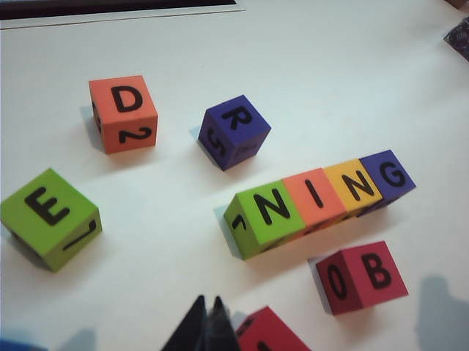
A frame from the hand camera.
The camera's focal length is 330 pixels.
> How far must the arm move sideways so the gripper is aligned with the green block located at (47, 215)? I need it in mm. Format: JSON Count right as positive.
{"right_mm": -133}
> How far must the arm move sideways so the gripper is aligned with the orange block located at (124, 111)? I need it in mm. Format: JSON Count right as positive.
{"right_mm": -99}
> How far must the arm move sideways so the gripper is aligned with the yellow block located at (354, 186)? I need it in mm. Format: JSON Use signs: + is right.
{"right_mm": 122}
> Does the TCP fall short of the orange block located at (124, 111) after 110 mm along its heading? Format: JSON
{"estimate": true}
